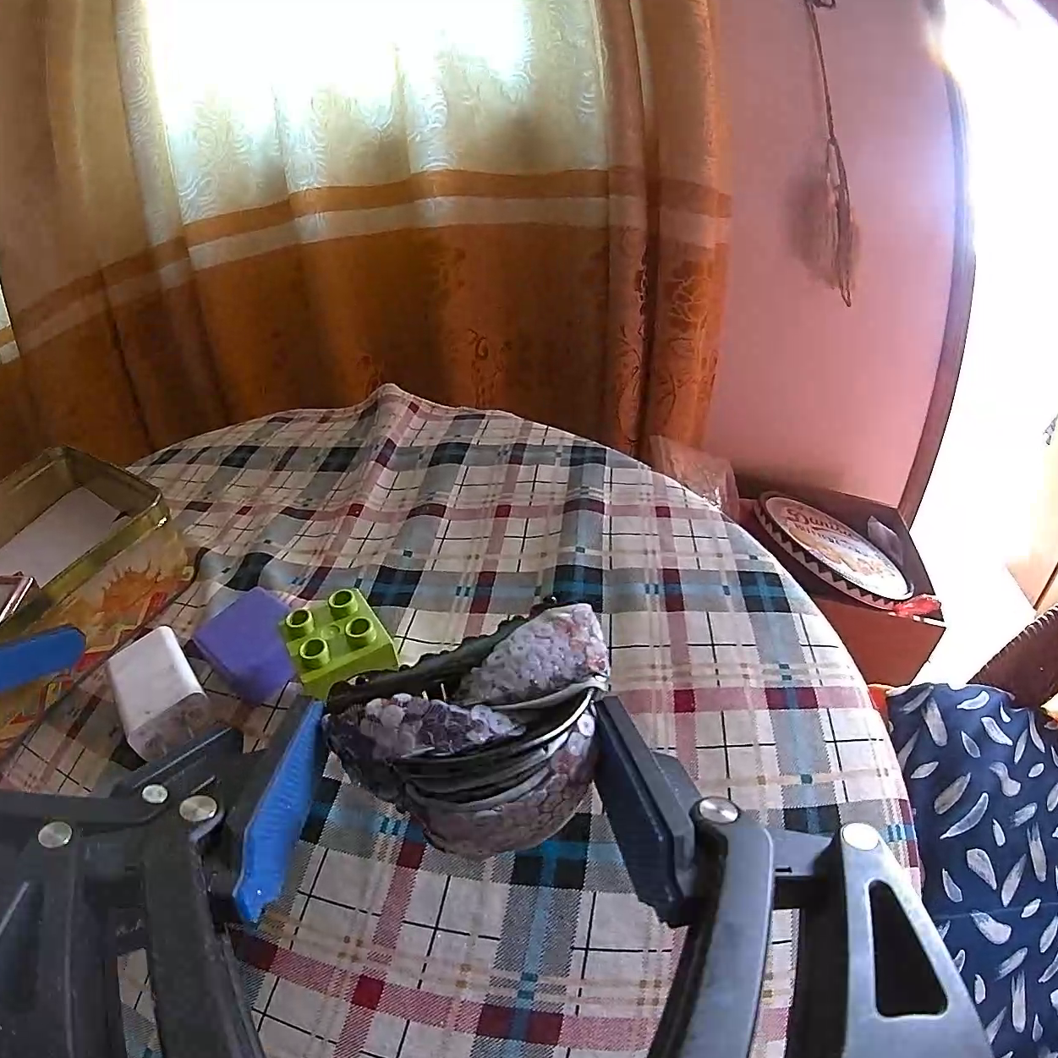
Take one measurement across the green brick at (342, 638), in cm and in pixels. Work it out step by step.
Physical size ≈ 3.0 cm
Edge pixels: (292, 660), (380, 623)
Size in pixels = √((380 - 292)² + (660 - 623)²) = 95 px
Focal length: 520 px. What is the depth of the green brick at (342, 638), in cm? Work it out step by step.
Distance from the camera = focal length × physical size / size in pixels = 520 × 3.0 / 95 = 16.4 cm
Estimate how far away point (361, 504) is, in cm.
27.9
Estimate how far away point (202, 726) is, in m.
0.176
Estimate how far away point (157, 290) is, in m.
0.562
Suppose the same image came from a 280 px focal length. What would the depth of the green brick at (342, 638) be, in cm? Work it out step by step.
Distance from the camera = focal length × physical size / size in pixels = 280 × 3.0 / 95 = 8.8 cm
